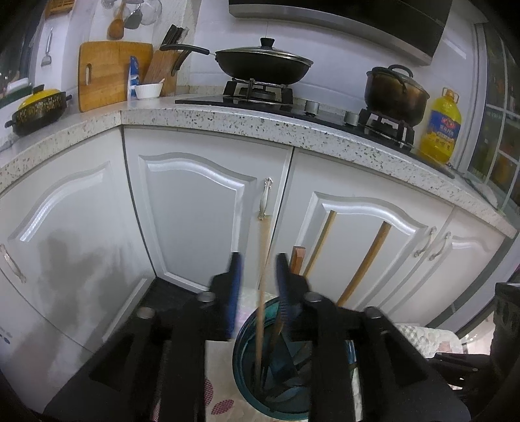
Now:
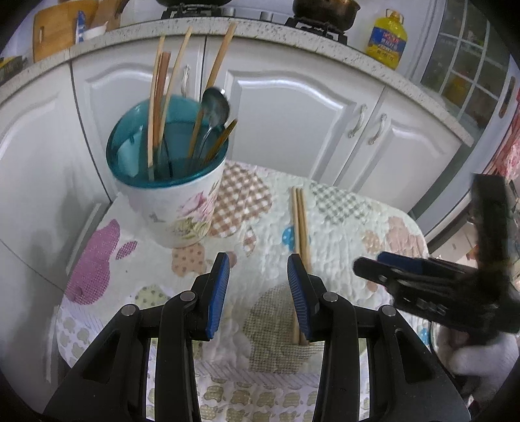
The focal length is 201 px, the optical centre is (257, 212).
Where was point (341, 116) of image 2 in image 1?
[412, 239]
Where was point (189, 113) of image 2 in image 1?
hidden
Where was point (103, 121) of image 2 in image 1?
[160, 208]
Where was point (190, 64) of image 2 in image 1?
[273, 178]
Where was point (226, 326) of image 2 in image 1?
out of view
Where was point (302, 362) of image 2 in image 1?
out of view
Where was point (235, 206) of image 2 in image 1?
hidden
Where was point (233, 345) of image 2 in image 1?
out of view
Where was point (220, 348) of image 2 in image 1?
out of view
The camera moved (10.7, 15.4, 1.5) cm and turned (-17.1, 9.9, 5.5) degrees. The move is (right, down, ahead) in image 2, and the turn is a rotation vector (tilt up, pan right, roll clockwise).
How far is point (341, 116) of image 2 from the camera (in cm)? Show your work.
Match in image 1: (412, 239)
Lens distortion: too large to triangulate
Estimated depth ≈ 44.3 cm
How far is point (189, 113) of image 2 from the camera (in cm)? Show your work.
Match in image 1: hidden, so can't triangulate
Estimated depth ≈ 19.8 cm
